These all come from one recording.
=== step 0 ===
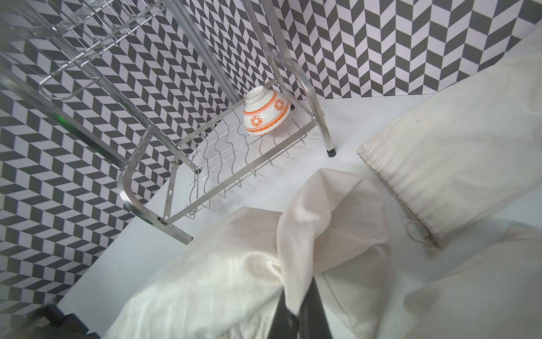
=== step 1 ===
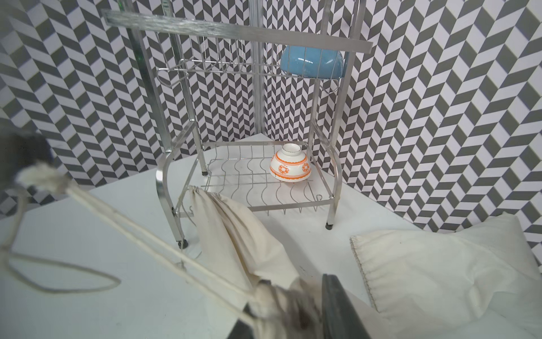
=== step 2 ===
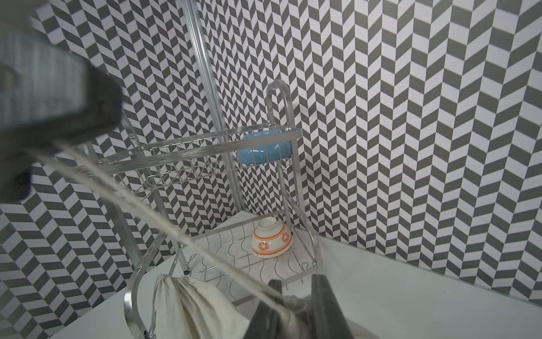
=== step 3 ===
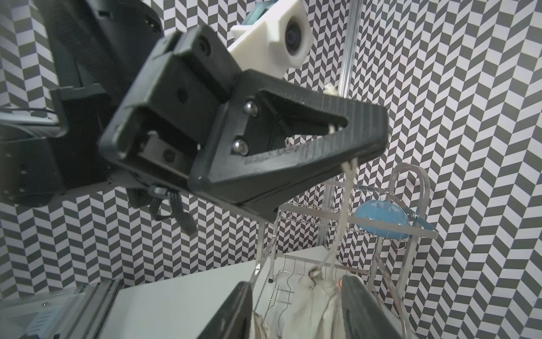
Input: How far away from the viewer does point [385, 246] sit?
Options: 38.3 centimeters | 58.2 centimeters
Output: 58.2 centimeters
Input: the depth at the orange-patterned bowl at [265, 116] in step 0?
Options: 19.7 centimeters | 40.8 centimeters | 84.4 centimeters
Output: 40.8 centimeters
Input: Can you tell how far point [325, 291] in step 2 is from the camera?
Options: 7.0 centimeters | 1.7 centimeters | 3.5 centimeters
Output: 7.0 centimeters
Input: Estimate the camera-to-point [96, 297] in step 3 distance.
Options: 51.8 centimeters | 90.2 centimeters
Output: 51.8 centimeters
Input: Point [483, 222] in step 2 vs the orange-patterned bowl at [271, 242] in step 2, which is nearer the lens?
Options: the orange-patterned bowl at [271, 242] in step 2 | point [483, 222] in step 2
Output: point [483, 222] in step 2
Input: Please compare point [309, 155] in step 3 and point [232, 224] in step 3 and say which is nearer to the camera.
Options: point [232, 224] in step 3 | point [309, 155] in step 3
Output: point [309, 155] in step 3
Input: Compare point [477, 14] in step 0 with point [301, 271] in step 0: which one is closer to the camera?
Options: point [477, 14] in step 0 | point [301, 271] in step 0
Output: point [301, 271] in step 0
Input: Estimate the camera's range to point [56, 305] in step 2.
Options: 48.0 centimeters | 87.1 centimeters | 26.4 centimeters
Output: 48.0 centimeters
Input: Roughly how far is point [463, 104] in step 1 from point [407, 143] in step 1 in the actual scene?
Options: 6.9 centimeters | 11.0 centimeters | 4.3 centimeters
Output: 11.0 centimeters
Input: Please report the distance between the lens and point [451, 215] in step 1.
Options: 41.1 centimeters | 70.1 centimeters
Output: 41.1 centimeters
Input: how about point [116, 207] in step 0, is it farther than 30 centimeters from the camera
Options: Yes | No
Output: Yes
